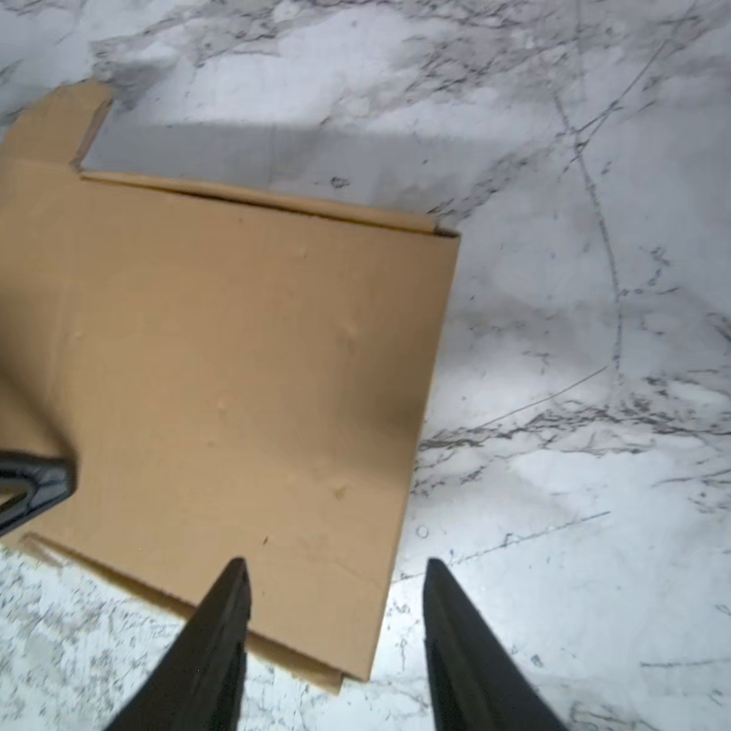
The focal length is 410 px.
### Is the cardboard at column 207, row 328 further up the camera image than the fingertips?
Yes.

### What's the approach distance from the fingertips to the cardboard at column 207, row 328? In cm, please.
7.9 cm more.

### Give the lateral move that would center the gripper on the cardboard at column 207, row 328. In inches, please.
Close to 2.0 in to the left.

